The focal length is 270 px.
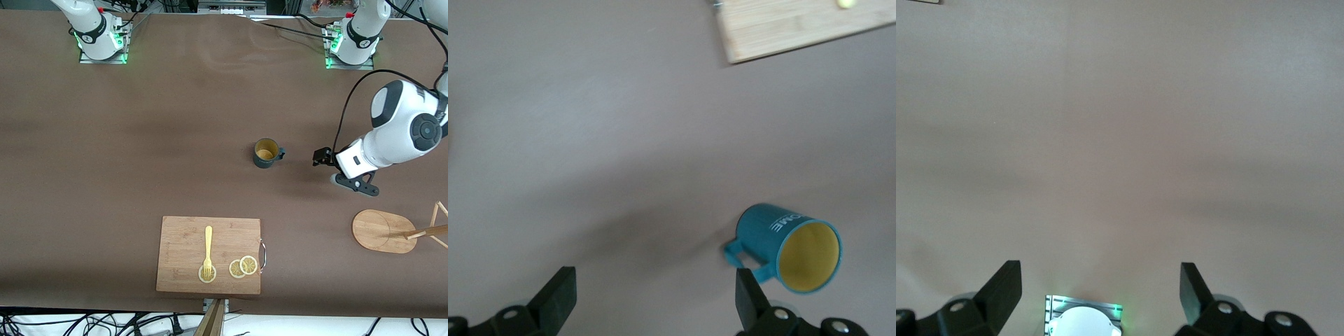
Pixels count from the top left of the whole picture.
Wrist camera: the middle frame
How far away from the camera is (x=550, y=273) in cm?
30.5

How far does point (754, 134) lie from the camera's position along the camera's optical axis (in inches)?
13.87

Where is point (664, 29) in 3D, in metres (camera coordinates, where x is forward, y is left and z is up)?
(0.308, 0.012, 0.161)

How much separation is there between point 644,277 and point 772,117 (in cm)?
26.4

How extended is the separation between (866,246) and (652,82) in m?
0.413

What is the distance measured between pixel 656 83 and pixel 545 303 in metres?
0.255

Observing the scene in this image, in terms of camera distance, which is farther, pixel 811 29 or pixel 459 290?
pixel 811 29

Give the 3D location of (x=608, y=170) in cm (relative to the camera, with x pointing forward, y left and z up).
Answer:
(31.0, 7.5, 0.1)

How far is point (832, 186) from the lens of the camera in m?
0.396

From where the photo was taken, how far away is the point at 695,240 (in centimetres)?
34.8

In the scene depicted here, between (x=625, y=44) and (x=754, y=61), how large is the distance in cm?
16.2

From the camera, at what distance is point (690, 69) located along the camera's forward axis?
32.1cm

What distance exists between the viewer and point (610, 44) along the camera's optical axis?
0.968ft

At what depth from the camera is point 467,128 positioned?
269 millimetres

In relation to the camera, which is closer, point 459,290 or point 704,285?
point 459,290

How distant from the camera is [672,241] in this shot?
0.339 metres

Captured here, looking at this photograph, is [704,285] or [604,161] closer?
[604,161]
